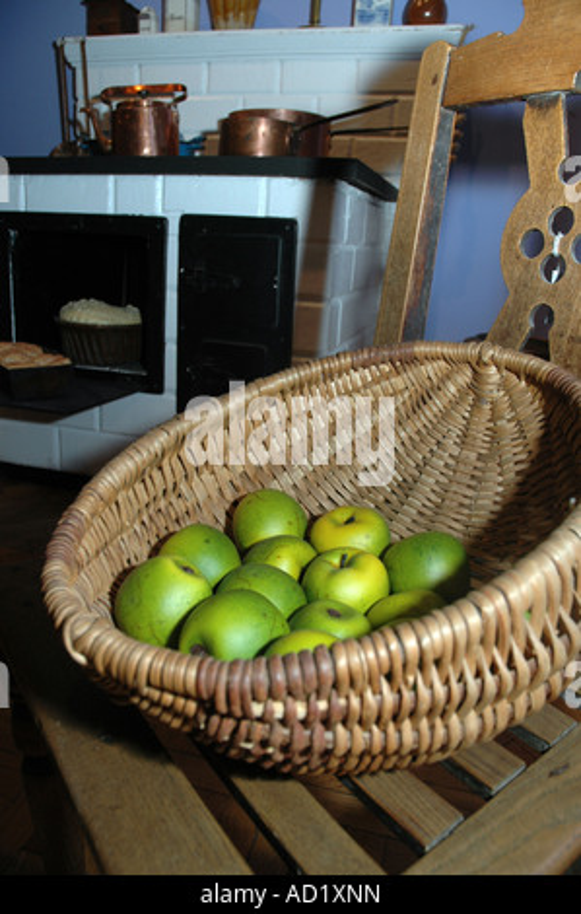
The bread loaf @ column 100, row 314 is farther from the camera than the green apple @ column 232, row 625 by 111.6 centimetres.
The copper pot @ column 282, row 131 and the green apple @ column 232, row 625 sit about 122.5 centimetres from each other.
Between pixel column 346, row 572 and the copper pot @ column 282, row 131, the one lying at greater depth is the copper pot @ column 282, row 131.
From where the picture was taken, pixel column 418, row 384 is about 100.5 centimetres away.
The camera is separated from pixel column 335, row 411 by 101.4 centimetres.
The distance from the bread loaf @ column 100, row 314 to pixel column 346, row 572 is 116.3 centimetres.
